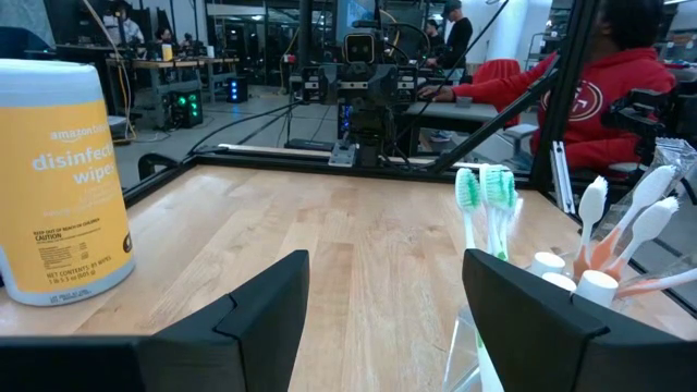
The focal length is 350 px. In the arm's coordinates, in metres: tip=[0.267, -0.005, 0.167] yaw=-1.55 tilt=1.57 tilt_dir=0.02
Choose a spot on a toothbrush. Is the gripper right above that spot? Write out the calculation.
Toothbrush: pixel (651, 221)
Going straight down, the gripper lands: below the image
Gap right in the image ≈ 0.184 m
Gap up in the image ≈ 0.111 m
Image right, in the arm's axes = (cos(yaw), sin(yaw)) = (cos(-1.55), sin(-1.55)) = (0.021, -1.000)
Image up, in the arm's axes = (-sin(yaw), cos(yaw)) = (1.000, 0.021)
Move = gap right × image right + gap up × image up = 0.184 × (0.021, -1.000) + 0.111 × (1.000, 0.021) = (0.115, -0.182) m
Target = tip + move = (0.267, -0.005) + (0.115, -0.182) = (0.382, -0.187) m
Length of the move = √(0.115² + (-0.182)²) = 0.215 m
Lined up (within 0.02 m)? 0.215 ≥ 0.02, so no
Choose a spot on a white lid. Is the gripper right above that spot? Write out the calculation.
White lid: pixel (39, 83)
Going straight down, the gripper lands: below the image
Gap right in the image ≈ -0.254 m
Gap up in the image ≈ 0.186 m
Image right, in the arm's axes = (cos(yaw), sin(yaw)) = (cos(-1.55), sin(-1.55)) = (0.021, -1.000)
Image up, in the arm's axes = (-sin(yaw), cos(yaw)) = (1.000, 0.021)
Move = gap right × image right + gap up × image up = -0.254 × (0.021, -1.000) + 0.186 × (1.000, 0.021) = (0.181, 0.258) m
Target = tip + move = (0.267, -0.005) + (0.181, 0.258) = (0.448, 0.253) m
Length of the move = √(0.181² + 0.258²) = 0.315 m
Lined up (within 0.02 m)? 0.315 ≥ 0.02, so no
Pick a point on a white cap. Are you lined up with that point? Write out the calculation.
White cap: pixel (599, 284)
Going straight down, the gripper lands: below the image
Gap right in the image ≈ 0.170 m
Gap up in the image ≈ 0.117 m
Image right, in the arm's axes = (cos(yaw), sin(yaw)) = (cos(-1.55), sin(-1.55)) = (0.021, -1.000)
Image up, in the arm's axes = (-sin(yaw), cos(yaw)) = (1.000, 0.021)
Move = gap right × image right + gap up × image up = 0.170 × (0.021, -1.000) + 0.117 × (1.000, 0.021) = (0.121, -0.168) m
Target = tip + move = (0.267, -0.005) + (0.121, -0.168) = (0.388, -0.173) m
Length of the move = √(0.121² + (-0.168)²) = 0.207 m
Lined up (within 0.02 m)? 0.207 ≥ 0.02, so no
